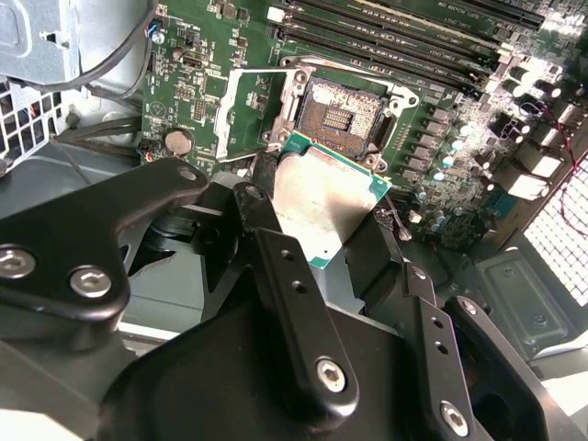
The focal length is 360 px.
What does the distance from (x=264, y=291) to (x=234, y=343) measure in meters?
0.014

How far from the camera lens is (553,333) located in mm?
223

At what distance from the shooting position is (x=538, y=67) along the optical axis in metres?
0.246

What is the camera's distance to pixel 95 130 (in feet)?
0.943

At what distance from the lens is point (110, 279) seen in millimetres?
66

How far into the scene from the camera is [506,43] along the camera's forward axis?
0.774ft

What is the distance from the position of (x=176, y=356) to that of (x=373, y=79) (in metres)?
0.238

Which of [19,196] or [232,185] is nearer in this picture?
[232,185]

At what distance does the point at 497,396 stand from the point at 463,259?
0.254 m

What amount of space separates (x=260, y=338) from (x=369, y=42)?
22.4 centimetres

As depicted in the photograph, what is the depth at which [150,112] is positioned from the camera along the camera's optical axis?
273 mm

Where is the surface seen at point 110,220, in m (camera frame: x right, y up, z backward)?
(-0.040, 0.000, -0.079)

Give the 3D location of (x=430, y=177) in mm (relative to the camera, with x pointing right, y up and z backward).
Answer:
(113, 34, -299)

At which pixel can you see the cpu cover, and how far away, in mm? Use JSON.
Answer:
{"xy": [241, 109], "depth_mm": 270}

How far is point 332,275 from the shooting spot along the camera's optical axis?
0.909 ft

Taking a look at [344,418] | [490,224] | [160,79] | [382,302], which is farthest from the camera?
[490,224]

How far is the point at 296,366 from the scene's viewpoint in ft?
0.206

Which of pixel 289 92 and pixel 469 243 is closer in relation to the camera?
pixel 289 92
